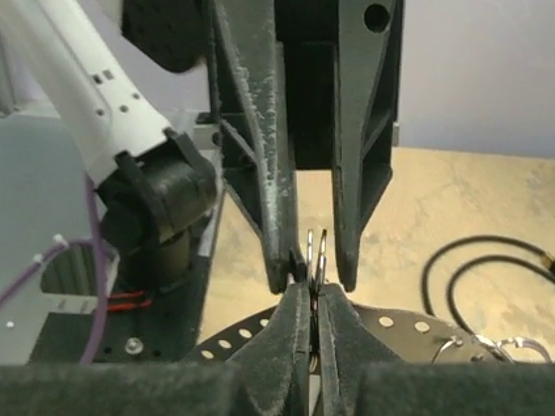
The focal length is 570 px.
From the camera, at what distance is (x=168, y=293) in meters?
0.53

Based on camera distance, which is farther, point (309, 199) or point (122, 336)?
point (309, 199)

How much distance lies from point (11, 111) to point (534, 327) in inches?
26.39

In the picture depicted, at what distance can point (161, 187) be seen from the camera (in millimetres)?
445

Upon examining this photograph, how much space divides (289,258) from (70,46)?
1.163ft

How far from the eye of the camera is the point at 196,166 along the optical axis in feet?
1.55

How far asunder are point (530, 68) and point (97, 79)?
1.765ft

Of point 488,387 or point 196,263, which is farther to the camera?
point 196,263

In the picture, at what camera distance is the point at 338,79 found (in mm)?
165

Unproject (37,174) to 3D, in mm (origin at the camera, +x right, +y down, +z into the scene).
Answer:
(-269, -39, 659)

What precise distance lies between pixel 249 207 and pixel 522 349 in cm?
41.8

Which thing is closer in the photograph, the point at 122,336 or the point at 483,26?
the point at 122,336

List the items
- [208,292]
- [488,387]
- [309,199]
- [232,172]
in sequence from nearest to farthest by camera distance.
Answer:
[488,387]
[232,172]
[208,292]
[309,199]

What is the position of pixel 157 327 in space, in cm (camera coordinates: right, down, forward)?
(-10.2, 10.2, 50.4)

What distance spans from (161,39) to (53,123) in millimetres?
470

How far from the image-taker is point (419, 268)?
0.59 metres

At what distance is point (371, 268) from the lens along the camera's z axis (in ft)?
1.92

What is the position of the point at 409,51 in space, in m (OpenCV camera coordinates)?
(0.166, -0.197, 0.694)

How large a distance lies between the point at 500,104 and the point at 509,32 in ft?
0.33

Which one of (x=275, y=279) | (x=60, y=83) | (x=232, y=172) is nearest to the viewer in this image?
(x=275, y=279)

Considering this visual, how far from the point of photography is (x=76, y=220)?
1.985 feet

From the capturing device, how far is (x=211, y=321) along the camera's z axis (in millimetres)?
527

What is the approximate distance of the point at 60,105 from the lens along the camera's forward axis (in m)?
0.45
